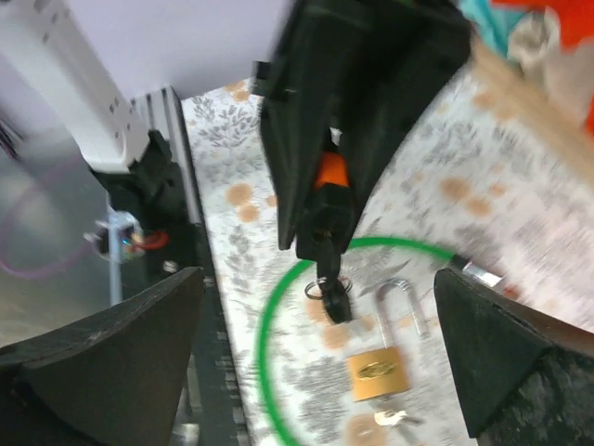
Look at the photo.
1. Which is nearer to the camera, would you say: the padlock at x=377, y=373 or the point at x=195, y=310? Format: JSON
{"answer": "point at x=195, y=310"}
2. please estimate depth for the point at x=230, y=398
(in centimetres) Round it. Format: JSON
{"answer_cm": 44}
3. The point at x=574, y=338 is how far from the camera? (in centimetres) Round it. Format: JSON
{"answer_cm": 8}
